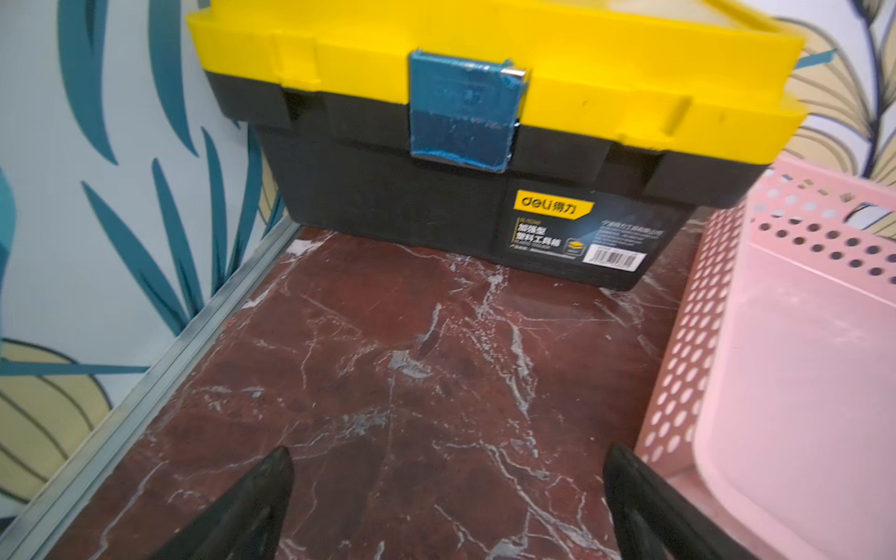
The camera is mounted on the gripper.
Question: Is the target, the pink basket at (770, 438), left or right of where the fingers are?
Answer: right

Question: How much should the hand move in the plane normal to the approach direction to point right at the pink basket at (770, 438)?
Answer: right 8.5in and down 3.7in

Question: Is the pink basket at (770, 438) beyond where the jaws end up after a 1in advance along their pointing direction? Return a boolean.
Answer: true

